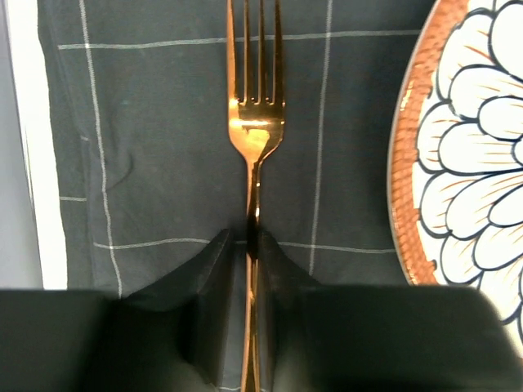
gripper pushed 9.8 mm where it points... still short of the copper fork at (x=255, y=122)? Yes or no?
Yes
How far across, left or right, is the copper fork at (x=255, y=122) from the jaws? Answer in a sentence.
The left-right offset of the copper fork at (x=255, y=122) with respect to the end effector is 4 mm to the right.
